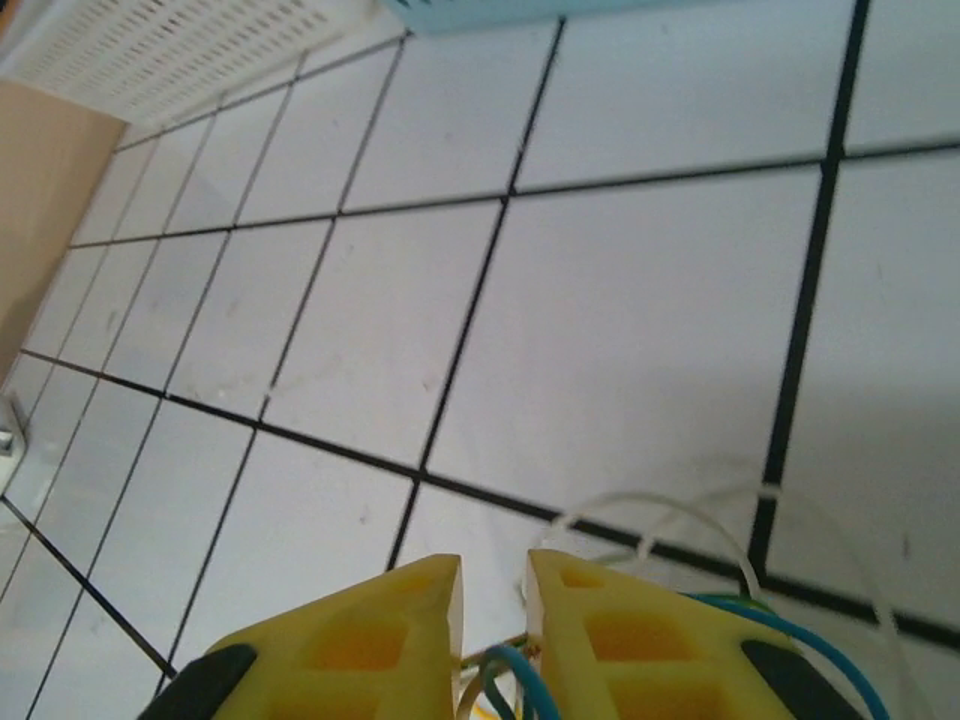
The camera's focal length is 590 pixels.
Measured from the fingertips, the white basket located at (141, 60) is 41.1 centimetres away.
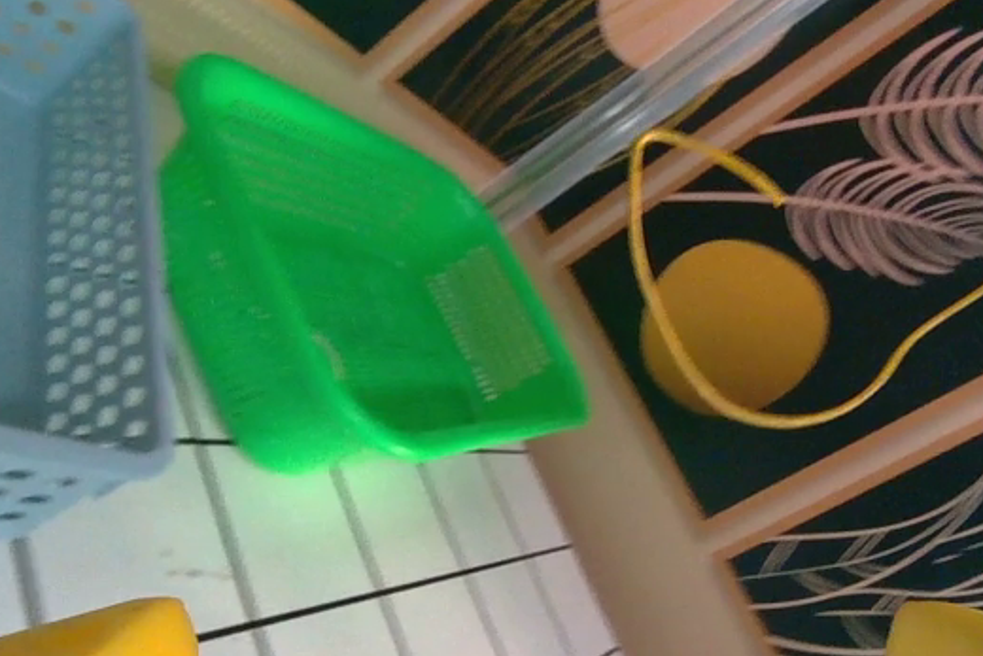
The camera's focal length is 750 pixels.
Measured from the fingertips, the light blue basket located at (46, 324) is 32.7 centimetres away.
